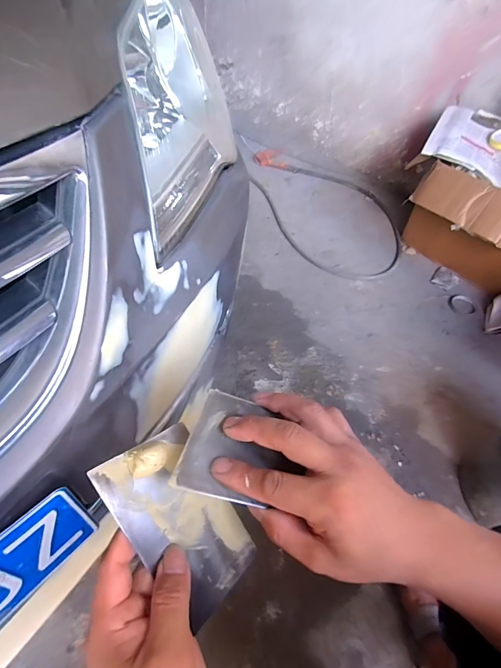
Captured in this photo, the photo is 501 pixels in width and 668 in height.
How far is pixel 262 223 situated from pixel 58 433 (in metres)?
1.193

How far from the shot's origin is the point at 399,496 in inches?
9.48

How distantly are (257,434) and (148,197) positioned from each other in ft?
0.882

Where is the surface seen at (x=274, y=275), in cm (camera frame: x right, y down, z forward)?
(7.9, -19.4, 117.4)

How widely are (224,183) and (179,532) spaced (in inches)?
16.61

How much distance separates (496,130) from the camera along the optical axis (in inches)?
43.28

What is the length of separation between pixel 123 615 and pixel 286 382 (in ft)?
2.474

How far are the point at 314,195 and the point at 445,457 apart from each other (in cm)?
111.0

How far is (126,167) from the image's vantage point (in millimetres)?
326

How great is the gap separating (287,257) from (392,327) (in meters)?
0.427

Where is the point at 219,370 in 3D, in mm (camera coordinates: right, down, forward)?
(-87, 103, 980)

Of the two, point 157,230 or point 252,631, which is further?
point 252,631

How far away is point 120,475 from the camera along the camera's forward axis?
0.233 metres

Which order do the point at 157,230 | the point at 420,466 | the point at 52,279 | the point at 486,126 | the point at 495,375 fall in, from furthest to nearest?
the point at 486,126
the point at 495,375
the point at 420,466
the point at 157,230
the point at 52,279

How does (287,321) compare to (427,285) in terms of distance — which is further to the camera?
(427,285)

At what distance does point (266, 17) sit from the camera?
1501 millimetres

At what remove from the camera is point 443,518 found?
0.792 ft

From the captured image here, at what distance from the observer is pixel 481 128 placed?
109.6 cm

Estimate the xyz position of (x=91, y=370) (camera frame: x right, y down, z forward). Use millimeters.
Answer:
(-137, 31, 303)

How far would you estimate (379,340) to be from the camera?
1047 millimetres

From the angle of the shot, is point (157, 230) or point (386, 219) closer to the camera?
point (157, 230)

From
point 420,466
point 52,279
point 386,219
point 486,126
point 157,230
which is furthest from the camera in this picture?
point 386,219

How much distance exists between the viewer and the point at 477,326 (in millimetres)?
1099
